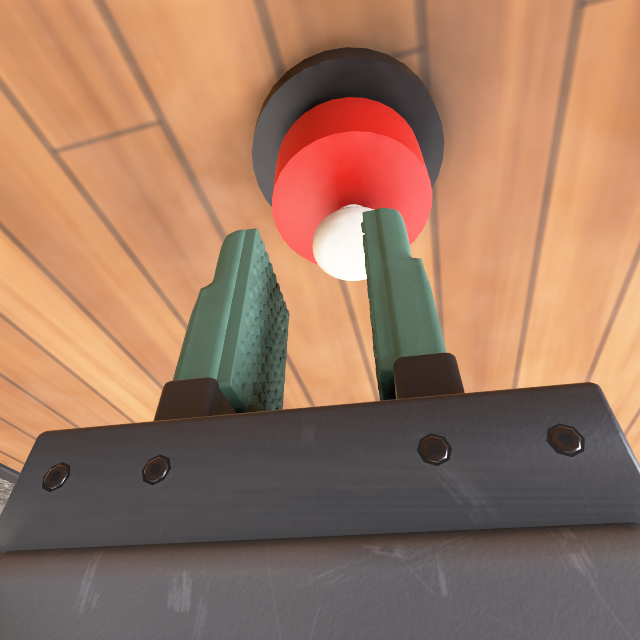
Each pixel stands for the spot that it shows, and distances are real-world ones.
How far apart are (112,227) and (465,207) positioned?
7.86 inches

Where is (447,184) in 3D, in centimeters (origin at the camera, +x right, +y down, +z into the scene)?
(6.7, -7.1, 22.2)

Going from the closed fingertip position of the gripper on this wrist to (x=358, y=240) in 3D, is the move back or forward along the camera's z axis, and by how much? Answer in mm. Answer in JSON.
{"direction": "forward", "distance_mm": 22}

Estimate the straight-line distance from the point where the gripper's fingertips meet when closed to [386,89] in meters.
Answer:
0.096

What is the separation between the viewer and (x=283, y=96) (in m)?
0.178

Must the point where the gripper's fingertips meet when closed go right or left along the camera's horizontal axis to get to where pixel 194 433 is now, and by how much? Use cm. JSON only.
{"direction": "left", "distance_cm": 2.1}

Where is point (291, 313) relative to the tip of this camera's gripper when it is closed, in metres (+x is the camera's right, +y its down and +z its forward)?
(-0.021, 0.011, 0.167)

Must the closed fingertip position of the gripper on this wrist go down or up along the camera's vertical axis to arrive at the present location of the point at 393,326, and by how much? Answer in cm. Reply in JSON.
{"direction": "down", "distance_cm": 1.7}

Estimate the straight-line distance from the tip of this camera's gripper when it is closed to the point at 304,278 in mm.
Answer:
143

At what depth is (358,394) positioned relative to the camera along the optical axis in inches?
14.95

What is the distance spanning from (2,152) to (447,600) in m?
0.261

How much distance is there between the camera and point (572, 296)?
286 mm

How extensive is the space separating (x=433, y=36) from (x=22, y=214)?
0.749 ft

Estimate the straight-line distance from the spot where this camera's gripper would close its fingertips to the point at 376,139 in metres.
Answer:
0.058

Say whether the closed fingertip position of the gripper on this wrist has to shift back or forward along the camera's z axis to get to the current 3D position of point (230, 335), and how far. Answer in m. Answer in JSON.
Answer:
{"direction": "back", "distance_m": 0.037}

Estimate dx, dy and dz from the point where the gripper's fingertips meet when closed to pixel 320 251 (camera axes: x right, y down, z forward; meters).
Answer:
(0.000, -0.010, 0.026)

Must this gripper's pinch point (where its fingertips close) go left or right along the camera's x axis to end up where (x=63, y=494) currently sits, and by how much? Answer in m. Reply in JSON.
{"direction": "left", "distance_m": 0.041}

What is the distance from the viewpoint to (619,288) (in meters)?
0.280

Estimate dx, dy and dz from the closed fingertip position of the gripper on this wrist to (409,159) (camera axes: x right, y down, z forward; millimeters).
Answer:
(33, -44, 28)

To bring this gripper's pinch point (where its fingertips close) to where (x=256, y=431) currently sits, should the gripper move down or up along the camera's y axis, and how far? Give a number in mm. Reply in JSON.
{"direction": "down", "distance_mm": 34}
